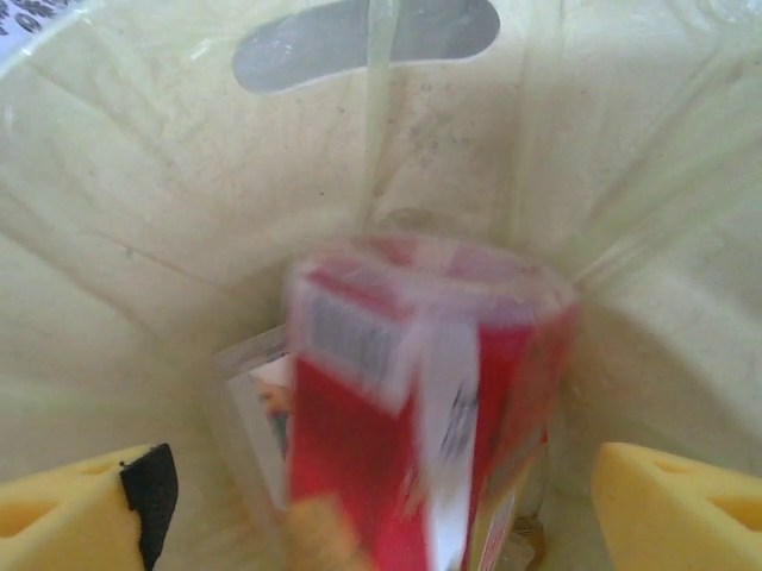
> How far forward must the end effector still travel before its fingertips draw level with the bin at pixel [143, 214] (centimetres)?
Roughly 9 centimetres.
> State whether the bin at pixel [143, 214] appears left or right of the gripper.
For the bin at pixel [143, 214], it's left.
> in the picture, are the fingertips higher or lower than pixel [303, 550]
The fingertips are higher in the picture.
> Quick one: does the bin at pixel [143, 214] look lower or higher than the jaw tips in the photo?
In the photo, the bin at pixel [143, 214] appears higher than the jaw tips.
